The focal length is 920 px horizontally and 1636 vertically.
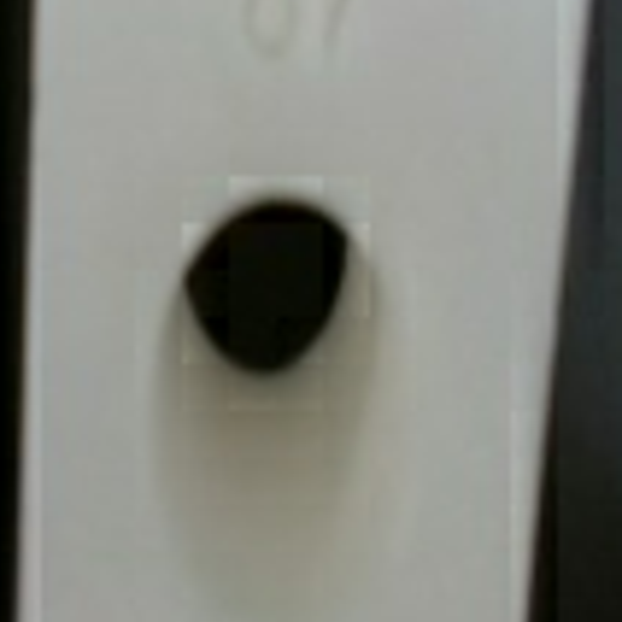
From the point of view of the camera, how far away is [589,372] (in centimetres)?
8.9

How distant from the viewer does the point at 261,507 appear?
0.06 meters

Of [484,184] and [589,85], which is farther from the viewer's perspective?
[589,85]

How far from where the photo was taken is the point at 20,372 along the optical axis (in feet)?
0.28

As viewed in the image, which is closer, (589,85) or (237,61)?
(237,61)

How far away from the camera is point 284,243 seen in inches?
3.30

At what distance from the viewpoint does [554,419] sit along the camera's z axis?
0.09m

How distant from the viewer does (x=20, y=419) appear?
8.5 cm

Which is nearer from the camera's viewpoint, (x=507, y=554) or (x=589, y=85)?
(x=507, y=554)

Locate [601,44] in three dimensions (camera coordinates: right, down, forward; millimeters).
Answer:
(25, -13, 85)

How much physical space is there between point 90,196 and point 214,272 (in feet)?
0.10

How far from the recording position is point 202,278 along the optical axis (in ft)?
0.27

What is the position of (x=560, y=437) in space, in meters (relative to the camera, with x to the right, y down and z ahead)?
(0.023, 0.006, 0.090)

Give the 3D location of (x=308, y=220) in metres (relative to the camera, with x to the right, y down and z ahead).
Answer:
(0.000, -0.005, 0.084)

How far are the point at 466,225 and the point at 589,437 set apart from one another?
0.129 feet

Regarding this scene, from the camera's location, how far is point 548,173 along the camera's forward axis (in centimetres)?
5.6

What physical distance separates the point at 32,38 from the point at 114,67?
31 millimetres

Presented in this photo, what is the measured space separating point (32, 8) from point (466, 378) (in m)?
0.04

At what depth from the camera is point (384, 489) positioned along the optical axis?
0.195 feet

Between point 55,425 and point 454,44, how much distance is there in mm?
27
